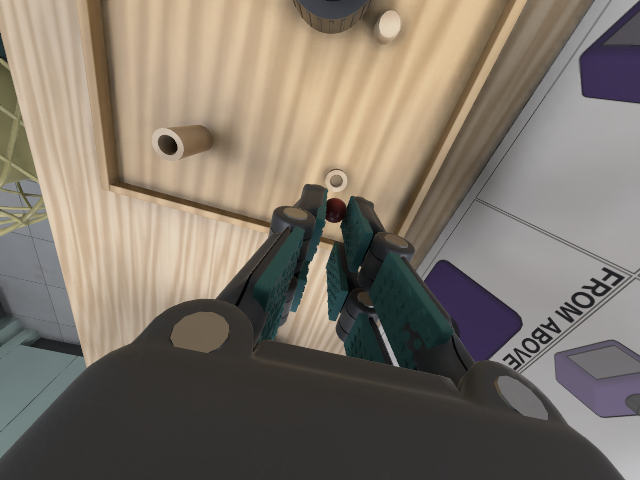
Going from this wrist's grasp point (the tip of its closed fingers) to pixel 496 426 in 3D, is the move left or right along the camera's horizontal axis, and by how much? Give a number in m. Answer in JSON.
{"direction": "right", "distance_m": 0.022}

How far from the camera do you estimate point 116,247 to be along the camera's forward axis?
0.721 feet

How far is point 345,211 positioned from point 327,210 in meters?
0.01

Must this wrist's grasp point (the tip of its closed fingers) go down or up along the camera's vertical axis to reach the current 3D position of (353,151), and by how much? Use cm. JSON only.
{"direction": "up", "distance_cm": 6.6}

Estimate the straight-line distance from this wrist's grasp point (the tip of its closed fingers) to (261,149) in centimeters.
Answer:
9.2

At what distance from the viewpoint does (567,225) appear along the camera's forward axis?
13.8 cm

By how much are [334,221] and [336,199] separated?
12 mm

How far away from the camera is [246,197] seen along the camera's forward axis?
189 millimetres

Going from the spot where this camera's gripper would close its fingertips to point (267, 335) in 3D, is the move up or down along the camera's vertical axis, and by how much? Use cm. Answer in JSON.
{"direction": "down", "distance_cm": 2.8}

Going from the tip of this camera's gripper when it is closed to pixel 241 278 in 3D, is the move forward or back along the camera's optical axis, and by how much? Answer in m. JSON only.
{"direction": "back", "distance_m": 0.072}

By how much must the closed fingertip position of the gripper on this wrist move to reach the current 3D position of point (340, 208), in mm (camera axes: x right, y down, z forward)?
(7, -19, -1)

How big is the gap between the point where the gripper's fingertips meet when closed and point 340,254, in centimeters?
1.1

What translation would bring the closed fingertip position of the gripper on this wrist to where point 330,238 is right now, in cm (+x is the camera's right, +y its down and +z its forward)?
(0.5, -0.4, 7.5)

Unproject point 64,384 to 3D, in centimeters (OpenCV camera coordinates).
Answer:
(-134.4, 76.0, 126.5)

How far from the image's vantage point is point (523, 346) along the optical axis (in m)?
0.15

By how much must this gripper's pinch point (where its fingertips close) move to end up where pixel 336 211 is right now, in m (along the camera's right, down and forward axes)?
(0.005, -0.018, -0.002)

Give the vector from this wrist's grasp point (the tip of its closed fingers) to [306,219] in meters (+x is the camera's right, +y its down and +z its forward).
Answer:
(-0.008, -0.010, -0.044)

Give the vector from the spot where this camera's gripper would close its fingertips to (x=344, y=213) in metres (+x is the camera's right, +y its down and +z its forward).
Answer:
(0.010, -0.017, 0.001)

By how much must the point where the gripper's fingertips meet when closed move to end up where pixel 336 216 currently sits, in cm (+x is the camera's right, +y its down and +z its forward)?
(0.5, -1.5, -0.1)
